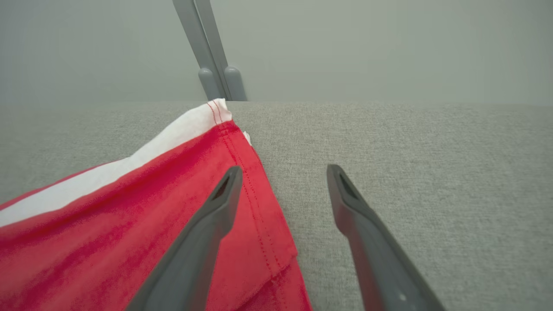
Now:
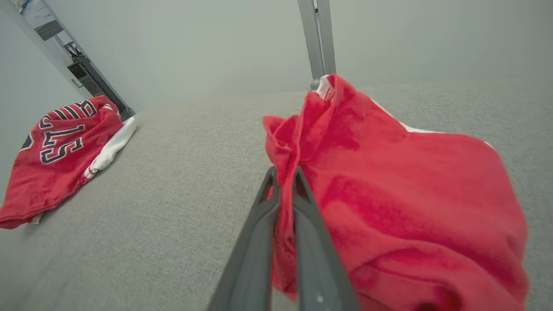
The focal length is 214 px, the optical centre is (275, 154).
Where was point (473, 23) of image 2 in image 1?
[371, 16]
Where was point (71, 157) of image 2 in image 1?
out of view
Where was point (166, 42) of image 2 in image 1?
out of view
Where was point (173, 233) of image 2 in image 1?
out of view
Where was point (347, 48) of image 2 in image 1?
[235, 32]
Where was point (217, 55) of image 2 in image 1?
[58, 29]
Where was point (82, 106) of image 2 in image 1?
out of view
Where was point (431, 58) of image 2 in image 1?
[329, 52]
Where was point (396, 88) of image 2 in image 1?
[260, 120]
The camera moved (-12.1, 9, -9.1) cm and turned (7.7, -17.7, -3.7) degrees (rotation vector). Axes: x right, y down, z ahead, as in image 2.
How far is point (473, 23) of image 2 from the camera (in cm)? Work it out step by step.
Same point in image 1: (371, 16)
Lens distortion: too large to triangulate
Estimated depth ≈ 44.8 cm
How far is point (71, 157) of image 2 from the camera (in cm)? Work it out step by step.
Same point in image 1: out of view, so can't triangulate
Estimated depth ≈ 34.4 cm
